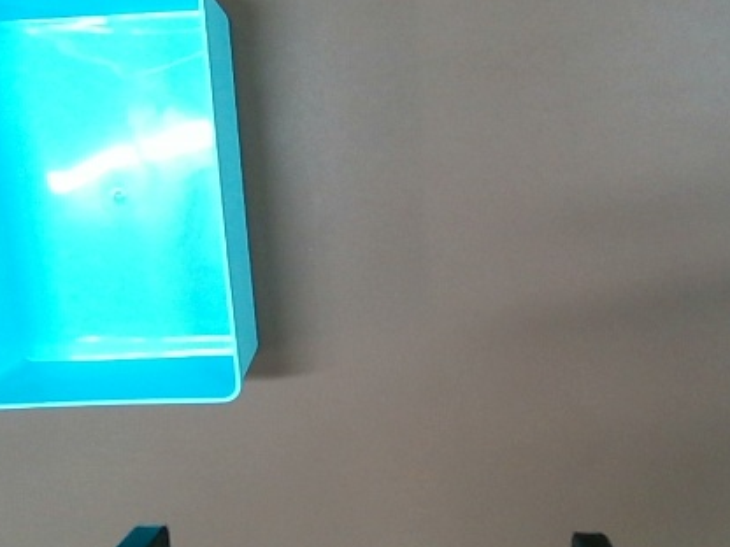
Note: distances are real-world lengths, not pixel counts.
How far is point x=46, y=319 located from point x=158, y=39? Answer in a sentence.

It comes to 10.8in.

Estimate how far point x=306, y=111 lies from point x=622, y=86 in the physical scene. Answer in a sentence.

I'd say 10.6in.

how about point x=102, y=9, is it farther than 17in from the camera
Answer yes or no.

yes

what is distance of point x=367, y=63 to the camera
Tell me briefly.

23.1in.

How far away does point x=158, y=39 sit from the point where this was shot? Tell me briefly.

Maybe 23.7in.

